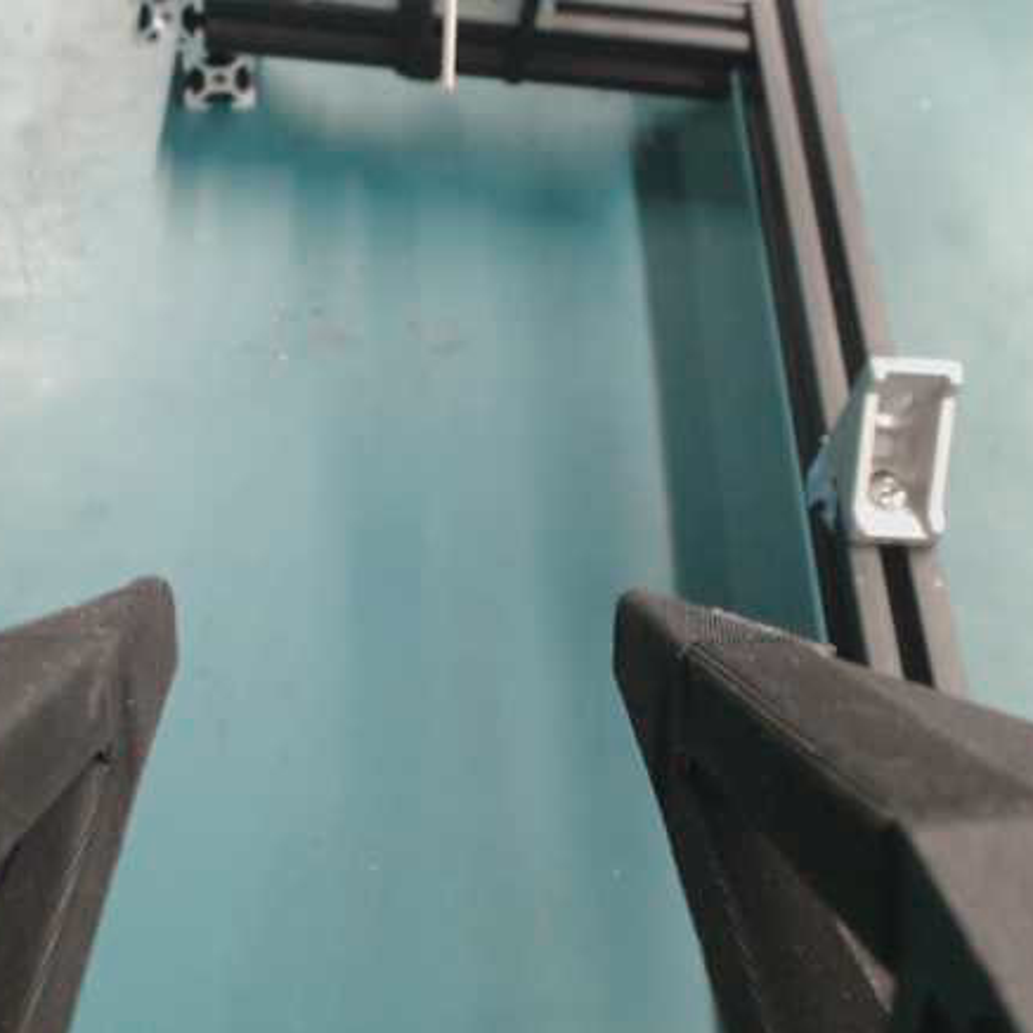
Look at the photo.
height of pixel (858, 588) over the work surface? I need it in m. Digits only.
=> 0.035
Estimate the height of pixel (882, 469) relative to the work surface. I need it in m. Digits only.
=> 0.037
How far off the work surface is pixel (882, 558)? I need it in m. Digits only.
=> 0.032
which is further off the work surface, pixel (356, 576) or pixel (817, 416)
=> pixel (817, 416)
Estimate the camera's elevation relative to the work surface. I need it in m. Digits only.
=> 0.286
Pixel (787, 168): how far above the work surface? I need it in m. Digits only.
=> 0.030
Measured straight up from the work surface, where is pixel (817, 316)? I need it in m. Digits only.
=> 0.033
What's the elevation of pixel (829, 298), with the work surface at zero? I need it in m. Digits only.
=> 0.032
